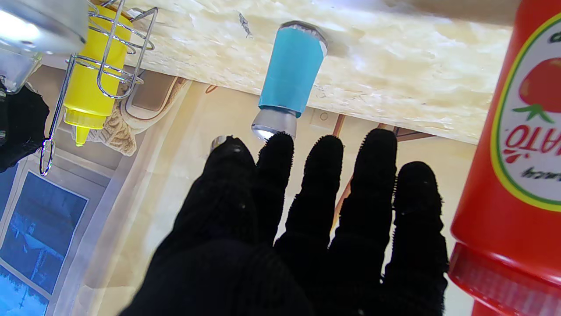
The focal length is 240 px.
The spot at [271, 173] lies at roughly 11 cm from the camera.
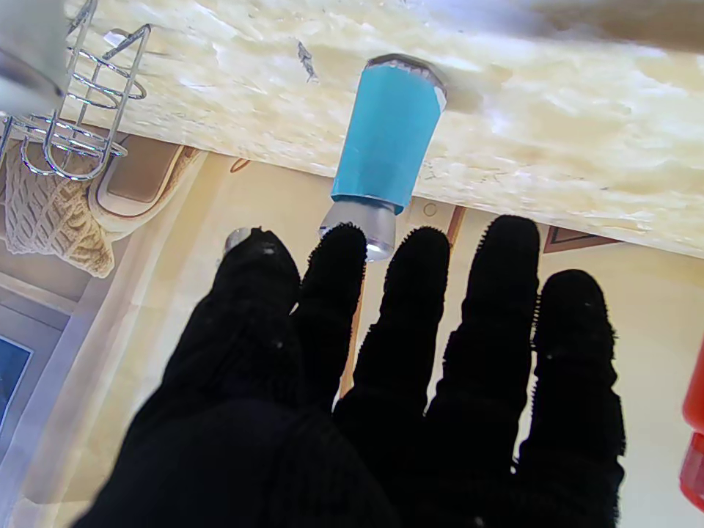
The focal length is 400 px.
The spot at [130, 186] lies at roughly 53 cm from the camera.
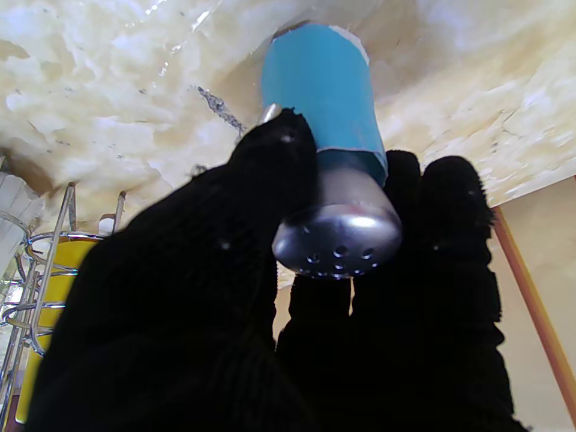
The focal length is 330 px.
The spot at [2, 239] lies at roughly 16 cm from the camera.
